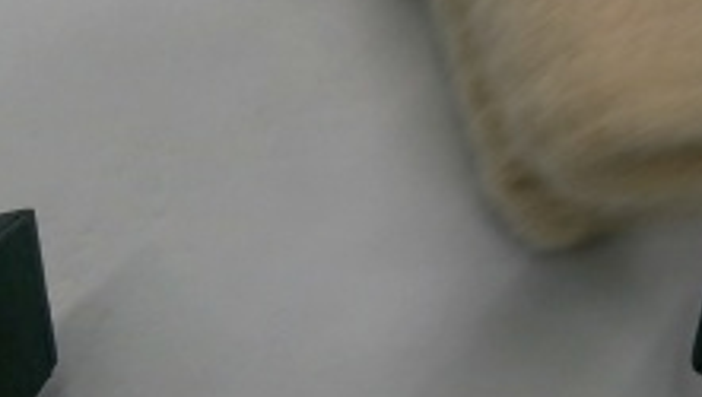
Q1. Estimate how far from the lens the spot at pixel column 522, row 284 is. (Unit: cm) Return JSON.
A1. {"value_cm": 11}

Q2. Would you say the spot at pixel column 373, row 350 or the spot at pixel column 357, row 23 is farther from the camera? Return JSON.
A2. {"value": "spot at pixel column 357, row 23"}

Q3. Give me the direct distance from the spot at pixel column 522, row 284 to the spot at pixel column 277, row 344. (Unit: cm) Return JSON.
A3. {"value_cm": 4}

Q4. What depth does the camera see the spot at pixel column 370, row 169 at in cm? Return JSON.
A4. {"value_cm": 12}

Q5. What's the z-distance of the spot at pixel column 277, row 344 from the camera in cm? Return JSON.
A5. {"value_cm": 11}

